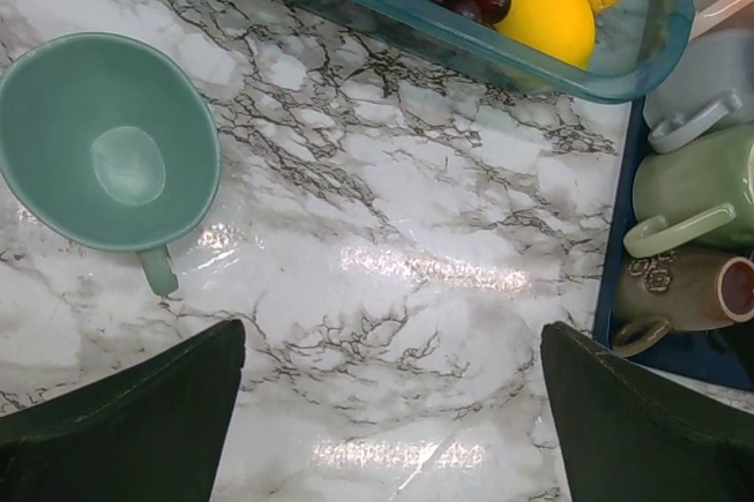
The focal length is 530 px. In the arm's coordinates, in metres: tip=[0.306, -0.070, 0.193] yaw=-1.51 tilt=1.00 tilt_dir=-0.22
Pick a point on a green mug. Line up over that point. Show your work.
Green mug: pixel (735, 189)
Going straight down, the gripper lands at: (284, 318)
Offset right in the picture ~ 0.272 m
Offset up in the picture ~ 0.083 m
Picture right, in the arm's axes = (cos(yaw), sin(yaw)) = (cos(-1.51), sin(-1.51)) = (0.061, -0.998)
Picture up, in the arm's axes = (-sin(yaw), cos(yaw)) = (0.998, 0.061)
Move = offset right * picture right + offset up * picture up = 0.272 * (0.061, -0.998) + 0.083 * (0.998, 0.061) = (0.099, -0.266) m
Goal = tip + move = (0.306, -0.070) + (0.099, -0.266) = (0.405, -0.336) m
Length of the move = sqrt(0.099**2 + (-0.266)**2) = 0.284 m
Lined up to begin with (within 0.02 m)? 0.284 >= 0.02, so no
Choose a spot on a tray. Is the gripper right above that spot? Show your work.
Tray: pixel (696, 355)
Going straight down, the gripper lands at: (284, 318)
Offset right in the picture ~ 0.338 m
Offset up in the picture ~ -0.035 m
Picture right, in the arm's axes = (cos(yaw), sin(yaw)) = (cos(-1.51), sin(-1.51)) = (0.061, -0.998)
Picture up, in the arm's axes = (-sin(yaw), cos(yaw)) = (0.998, 0.061)
Move = offset right * picture right + offset up * picture up = 0.338 * (0.061, -0.998) + (-0.035) * (0.998, 0.061) = (-0.014, -0.339) m
Goal = tip + move = (0.306, -0.070) + (-0.014, -0.339) = (0.292, -0.409) m
Length of the move = sqrt((-0.014)**2 + (-0.339)**2) = 0.339 m
Lined up (within 0.02 m)? 0.339 >= 0.02, so no
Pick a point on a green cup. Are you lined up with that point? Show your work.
Green cup: pixel (105, 138)
Going straight down, the gripper lands at: (284, 318)
Offset right in the picture ~ -0.096 m
Offset up in the picture ~ 0.095 m
Picture right, in the arm's axes = (cos(yaw), sin(yaw)) = (cos(-1.51), sin(-1.51)) = (0.061, -0.998)
Picture up, in the arm's axes = (-sin(yaw), cos(yaw)) = (0.998, 0.061)
Move = offset right * picture right + offset up * picture up = -0.096 * (0.061, -0.998) + 0.095 * (0.998, 0.061) = (0.089, 0.102) m
Goal = tip + move = (0.306, -0.070) + (0.089, 0.102) = (0.395, 0.032) m
Length of the move = sqrt(0.089**2 + 0.102**2) = 0.135 m
Lined up (within 0.02 m)? 0.135 >= 0.02, so no
